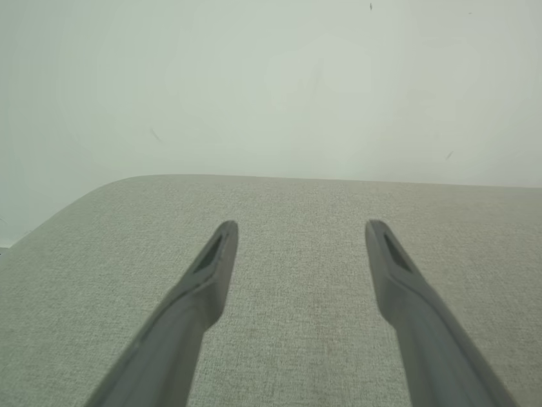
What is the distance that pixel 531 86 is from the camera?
1.740 ft

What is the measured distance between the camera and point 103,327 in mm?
240

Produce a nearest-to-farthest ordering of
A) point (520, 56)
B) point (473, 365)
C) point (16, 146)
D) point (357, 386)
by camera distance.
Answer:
point (473, 365)
point (357, 386)
point (520, 56)
point (16, 146)

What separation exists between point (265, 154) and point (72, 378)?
51.4 centimetres

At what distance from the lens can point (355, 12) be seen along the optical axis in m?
0.531

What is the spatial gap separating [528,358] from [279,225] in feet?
0.807

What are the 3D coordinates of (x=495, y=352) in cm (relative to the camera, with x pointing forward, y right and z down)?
(19.6, 15.8, 10.5)

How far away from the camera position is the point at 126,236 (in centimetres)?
35.1

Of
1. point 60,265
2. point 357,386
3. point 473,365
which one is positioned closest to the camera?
point 473,365

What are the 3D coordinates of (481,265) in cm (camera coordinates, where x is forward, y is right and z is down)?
(27.0, 19.7, 5.7)

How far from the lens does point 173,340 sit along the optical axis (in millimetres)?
66

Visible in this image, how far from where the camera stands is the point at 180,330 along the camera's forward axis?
6.9 cm

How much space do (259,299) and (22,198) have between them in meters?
0.794

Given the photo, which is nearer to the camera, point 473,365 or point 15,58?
point 473,365

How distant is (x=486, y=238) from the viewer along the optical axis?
0.308 meters

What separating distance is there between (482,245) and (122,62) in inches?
26.25

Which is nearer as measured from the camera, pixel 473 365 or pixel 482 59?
pixel 473 365

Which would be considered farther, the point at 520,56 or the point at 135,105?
the point at 135,105

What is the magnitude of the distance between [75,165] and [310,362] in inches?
28.38

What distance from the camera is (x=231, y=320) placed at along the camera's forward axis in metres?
0.235

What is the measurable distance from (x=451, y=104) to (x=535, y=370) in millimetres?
513

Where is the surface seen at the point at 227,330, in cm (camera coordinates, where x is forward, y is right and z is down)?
(22.9, -3.2, 9.4)

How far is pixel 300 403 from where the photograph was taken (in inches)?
7.17
